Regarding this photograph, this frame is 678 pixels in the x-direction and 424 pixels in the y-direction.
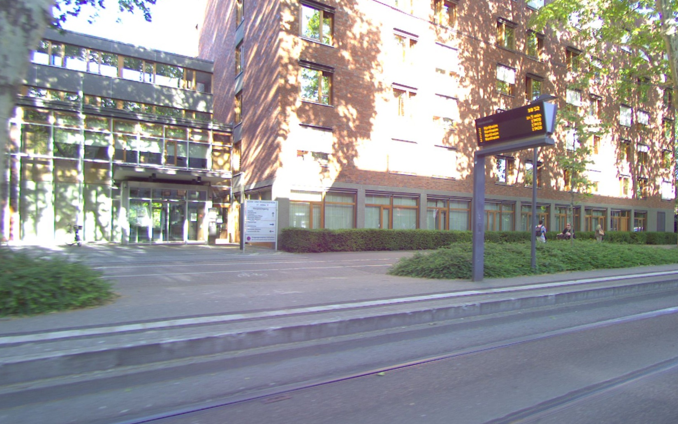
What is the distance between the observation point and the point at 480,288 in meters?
7.53

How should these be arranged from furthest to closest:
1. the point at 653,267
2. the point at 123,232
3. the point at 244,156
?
the point at 244,156 > the point at 123,232 > the point at 653,267

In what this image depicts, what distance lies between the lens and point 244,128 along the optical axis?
77.9 feet

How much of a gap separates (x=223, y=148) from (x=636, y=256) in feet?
78.8

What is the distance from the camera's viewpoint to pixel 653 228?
35.9 metres

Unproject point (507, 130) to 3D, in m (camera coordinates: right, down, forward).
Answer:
(3.45, -1.60, 8.33)

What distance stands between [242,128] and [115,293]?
18.2m

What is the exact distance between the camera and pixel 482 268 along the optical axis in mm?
10034

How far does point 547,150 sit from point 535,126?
26152mm

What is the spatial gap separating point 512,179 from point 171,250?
23.0 m

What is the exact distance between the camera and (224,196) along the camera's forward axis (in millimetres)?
28291

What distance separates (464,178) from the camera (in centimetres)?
2625

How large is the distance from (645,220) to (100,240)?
45.9m

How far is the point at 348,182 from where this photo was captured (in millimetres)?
21695

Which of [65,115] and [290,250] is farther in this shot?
[65,115]

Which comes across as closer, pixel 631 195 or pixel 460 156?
pixel 460 156

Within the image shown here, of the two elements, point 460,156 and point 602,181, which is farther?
point 602,181

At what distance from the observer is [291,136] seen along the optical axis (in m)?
20.1

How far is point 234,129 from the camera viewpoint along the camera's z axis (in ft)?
84.0

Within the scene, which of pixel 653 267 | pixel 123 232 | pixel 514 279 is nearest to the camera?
pixel 514 279

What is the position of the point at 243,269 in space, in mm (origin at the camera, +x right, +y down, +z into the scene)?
(-2816, 1640, 11880)

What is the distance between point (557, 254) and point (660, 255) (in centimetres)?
590

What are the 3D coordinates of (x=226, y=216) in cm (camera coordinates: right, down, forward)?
(-729, 30, 2622)
